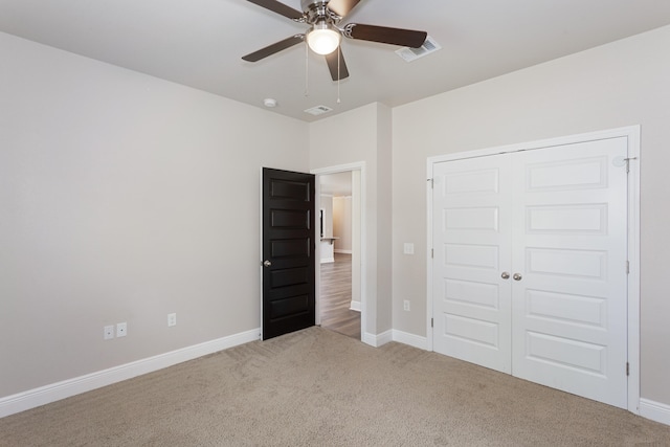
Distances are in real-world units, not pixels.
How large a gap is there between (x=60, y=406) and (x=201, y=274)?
1.49 metres

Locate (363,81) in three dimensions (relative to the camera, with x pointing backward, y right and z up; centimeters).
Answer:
(-325, 29, 141)

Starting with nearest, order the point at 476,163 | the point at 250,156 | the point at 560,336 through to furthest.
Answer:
the point at 560,336 < the point at 476,163 < the point at 250,156

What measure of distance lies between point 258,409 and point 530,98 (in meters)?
3.52

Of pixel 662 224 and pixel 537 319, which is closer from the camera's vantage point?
pixel 662 224

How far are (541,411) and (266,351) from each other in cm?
260

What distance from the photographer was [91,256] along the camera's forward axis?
112 inches

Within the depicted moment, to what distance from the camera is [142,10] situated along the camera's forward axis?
86.1 inches

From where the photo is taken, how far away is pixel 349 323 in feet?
15.2

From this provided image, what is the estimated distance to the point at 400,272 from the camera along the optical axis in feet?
13.0

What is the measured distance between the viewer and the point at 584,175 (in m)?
2.69

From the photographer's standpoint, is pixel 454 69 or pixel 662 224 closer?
pixel 662 224

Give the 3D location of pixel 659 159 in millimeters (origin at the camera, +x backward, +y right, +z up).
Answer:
(-2396, 2368, 467)

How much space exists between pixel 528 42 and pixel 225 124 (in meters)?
3.01

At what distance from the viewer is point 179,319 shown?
338 cm

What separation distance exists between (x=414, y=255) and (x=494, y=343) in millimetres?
1196

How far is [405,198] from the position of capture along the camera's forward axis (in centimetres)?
391

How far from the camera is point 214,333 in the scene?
3.64 m

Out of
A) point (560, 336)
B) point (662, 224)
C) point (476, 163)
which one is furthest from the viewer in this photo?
point (476, 163)

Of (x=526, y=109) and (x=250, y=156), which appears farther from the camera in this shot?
(x=250, y=156)

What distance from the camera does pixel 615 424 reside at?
7.63 ft

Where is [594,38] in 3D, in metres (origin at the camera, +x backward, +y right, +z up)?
(-2.50, 1.97, 1.41)

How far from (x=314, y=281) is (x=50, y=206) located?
2.93 meters
